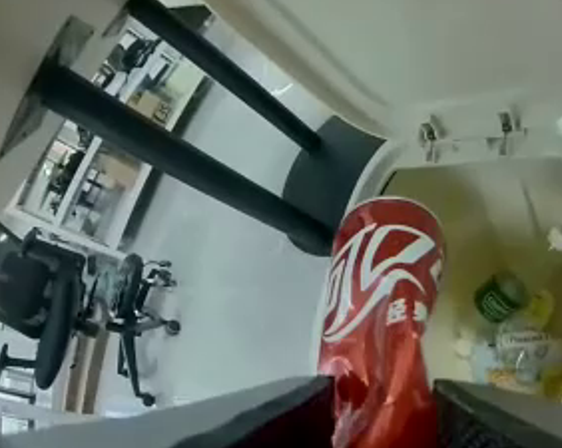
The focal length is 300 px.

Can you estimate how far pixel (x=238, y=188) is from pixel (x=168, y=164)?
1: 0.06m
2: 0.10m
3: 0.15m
3
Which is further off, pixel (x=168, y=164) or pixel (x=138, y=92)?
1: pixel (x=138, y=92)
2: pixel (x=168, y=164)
1
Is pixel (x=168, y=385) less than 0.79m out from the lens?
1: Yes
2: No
2
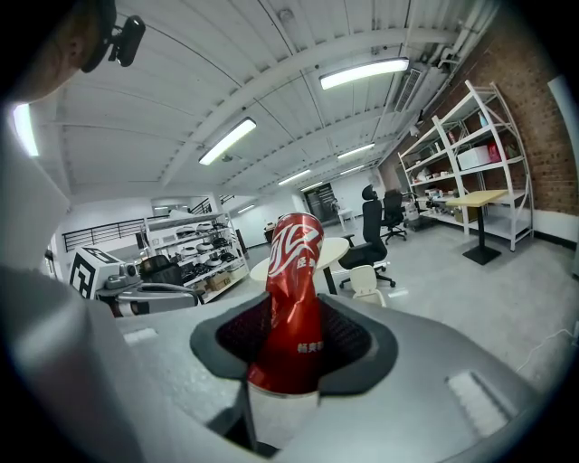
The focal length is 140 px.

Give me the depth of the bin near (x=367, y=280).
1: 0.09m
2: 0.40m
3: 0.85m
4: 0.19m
3
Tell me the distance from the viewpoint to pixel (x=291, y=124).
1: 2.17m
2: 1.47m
1
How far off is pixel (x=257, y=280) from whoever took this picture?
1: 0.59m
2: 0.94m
2
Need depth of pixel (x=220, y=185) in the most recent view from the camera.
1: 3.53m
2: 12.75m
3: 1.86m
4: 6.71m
1
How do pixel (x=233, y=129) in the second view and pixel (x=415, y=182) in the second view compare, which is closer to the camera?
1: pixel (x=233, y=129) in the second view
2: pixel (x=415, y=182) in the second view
1
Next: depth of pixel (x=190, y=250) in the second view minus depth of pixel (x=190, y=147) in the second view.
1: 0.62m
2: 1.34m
1
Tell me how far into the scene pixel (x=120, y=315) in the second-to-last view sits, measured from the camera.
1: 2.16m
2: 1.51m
2
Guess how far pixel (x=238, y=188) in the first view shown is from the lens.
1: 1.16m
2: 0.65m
2
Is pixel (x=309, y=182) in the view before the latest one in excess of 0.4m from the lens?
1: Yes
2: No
1
